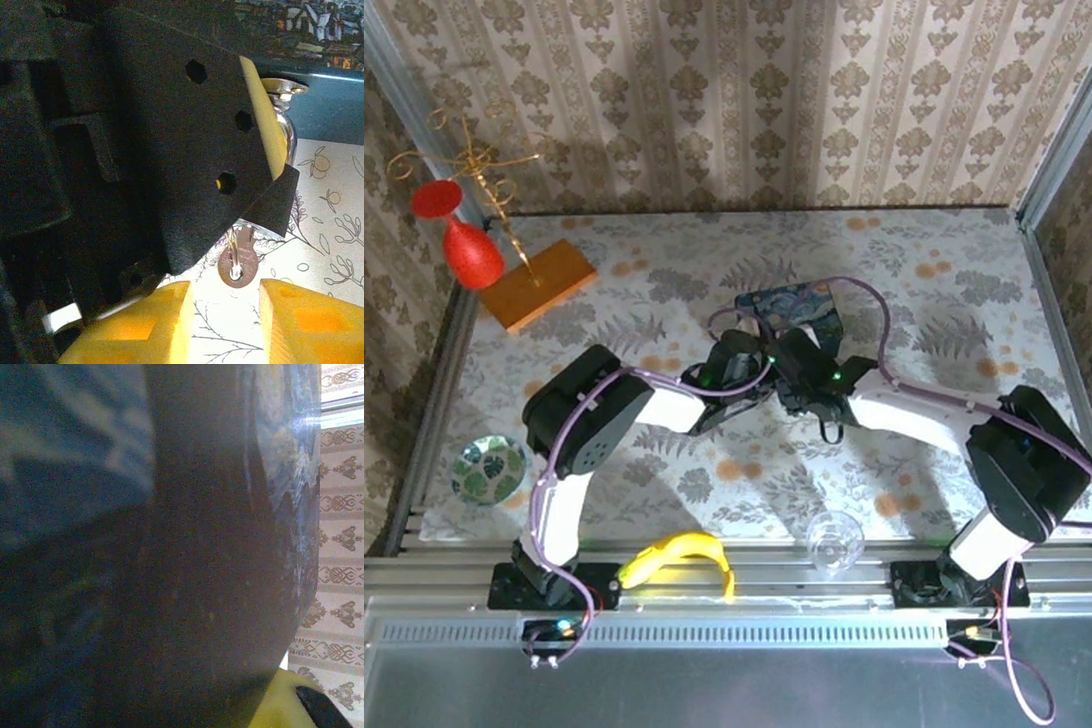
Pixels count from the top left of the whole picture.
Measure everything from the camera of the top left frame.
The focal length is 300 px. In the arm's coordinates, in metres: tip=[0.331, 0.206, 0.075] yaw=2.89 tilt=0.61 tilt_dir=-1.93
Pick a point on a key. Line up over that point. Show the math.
Key: pixel (238, 264)
Spot straight below the gripper: (217, 270)
Error right in the picture ≈ 0.012 m
Error up in the picture ≈ 0.002 m
Picture right, in the arm's axes = (cos(yaw), sin(yaw)) = (cos(2.89), sin(2.89)) = (-0.969, 0.249)
Picture up, in the arm's axes = (-sin(yaw), cos(yaw)) = (-0.249, -0.969)
Move = error right * picture right + error up * picture up = 0.012 * (-0.969, 0.249) + 0.002 * (-0.249, -0.969) = (-0.012, 0.001) m
New position = tip + move = (0.331, 0.206) + (-0.012, 0.001) = (0.319, 0.207) m
Distance to move = sqrt((-0.012)^2 + 0.001^2) = 0.012 m
Lined up before moving (within 0.02 m)? 0.012 < 0.02, so yes
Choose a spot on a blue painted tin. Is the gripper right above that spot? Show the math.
Blue painted tin: pixel (357, 106)
Spot straight below the gripper: (217, 270)
Error right in the picture ≈ 0.053 m
Error up in the picture ≈ 0.066 m
Picture right, in the arm's axes = (cos(yaw), sin(yaw)) = (cos(2.89), sin(2.89)) = (-0.969, 0.249)
Picture up, in the arm's axes = (-sin(yaw), cos(yaw)) = (-0.249, -0.969)
Move = error right * picture right + error up * picture up = 0.053 * (-0.969, 0.249) + 0.066 * (-0.249, -0.969) = (-0.068, -0.051) m
New position = tip + move = (0.331, 0.206) + (-0.068, -0.051) = (0.263, 0.155) m
Distance to move = sqrt((-0.068)^2 + (-0.051)^2) = 0.085 m
Lined up (within 0.02 m)? 0.085 >= 0.02, so no
